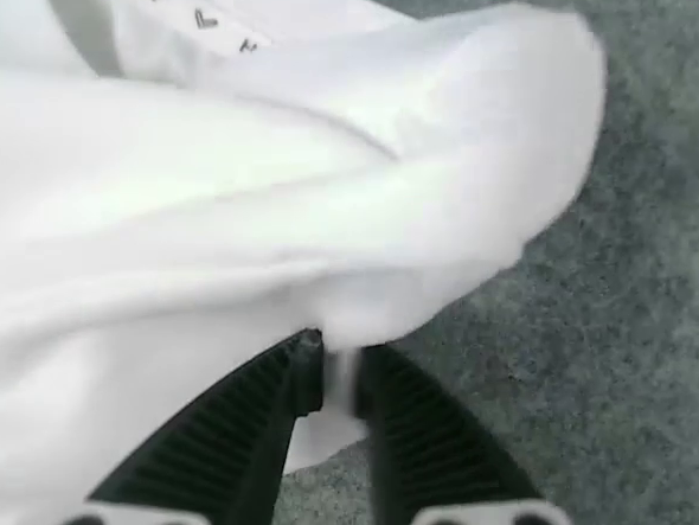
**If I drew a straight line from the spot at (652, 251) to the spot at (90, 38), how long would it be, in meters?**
about 0.169 m

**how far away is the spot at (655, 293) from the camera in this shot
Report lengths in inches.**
about 6.3 in

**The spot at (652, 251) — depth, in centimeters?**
about 15.7 cm

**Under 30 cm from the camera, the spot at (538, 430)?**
yes

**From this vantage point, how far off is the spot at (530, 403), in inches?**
about 6.3 in

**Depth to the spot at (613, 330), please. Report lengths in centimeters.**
about 16.0 cm

